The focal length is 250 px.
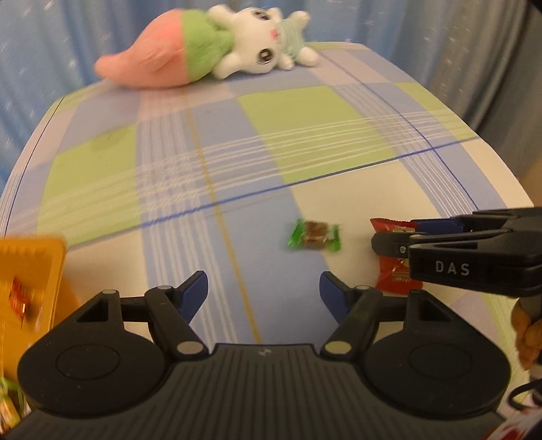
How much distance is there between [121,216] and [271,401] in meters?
0.234

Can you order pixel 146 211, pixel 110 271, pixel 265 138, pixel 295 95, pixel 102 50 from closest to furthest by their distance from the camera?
pixel 110 271, pixel 146 211, pixel 265 138, pixel 295 95, pixel 102 50

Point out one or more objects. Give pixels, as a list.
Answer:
- orange box (30, 271)

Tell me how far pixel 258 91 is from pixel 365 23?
56.1cm

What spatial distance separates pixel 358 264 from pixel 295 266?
0.054 metres

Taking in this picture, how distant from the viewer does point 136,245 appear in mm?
207

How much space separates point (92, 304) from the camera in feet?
0.248

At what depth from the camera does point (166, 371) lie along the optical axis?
51mm

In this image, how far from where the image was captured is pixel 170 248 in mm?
207

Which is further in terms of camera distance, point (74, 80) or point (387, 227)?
point (74, 80)

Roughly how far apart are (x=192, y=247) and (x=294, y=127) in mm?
188

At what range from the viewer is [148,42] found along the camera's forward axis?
0.264m

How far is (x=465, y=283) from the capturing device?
9.2 centimetres

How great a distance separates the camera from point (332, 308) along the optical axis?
112 mm

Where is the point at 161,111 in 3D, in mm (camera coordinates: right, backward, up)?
(-148, -322, 150)

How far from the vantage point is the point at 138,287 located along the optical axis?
186 mm

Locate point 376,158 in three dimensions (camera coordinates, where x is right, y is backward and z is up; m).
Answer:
(0.131, -0.268, 0.065)

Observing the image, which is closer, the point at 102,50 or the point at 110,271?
the point at 110,271
